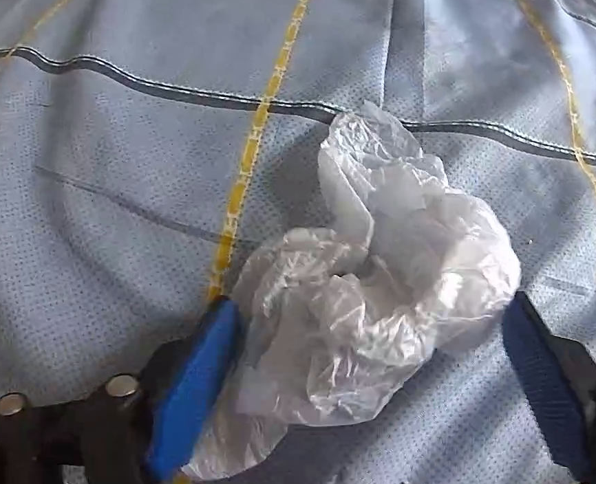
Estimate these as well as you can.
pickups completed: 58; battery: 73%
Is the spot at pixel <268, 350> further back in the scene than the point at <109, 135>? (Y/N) N.
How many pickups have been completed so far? 58 pickups have been completed.
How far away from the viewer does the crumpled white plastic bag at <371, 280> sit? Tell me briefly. 11.1 centimetres or so.
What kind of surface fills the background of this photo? Grey fabric with stitched lines
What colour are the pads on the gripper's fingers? Blue
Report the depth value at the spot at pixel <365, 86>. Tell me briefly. It's about 17.6 centimetres away.
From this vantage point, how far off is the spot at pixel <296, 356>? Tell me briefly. Somewhere near 10.4 centimetres.
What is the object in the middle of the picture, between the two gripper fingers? It is a crumpled, translucent white plastic bag.
